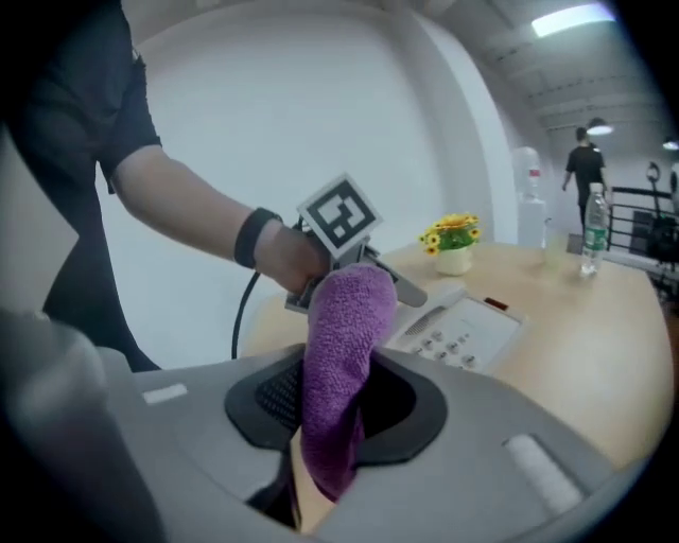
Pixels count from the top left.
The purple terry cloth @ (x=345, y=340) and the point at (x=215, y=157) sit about 34.7 inches from each other.
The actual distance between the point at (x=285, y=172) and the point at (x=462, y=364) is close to 31.9 inches.
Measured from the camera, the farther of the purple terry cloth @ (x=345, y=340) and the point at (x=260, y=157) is the point at (x=260, y=157).
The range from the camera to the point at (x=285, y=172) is 24.5 inches.
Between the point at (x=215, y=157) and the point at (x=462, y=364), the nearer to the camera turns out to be the point at (x=462, y=364).
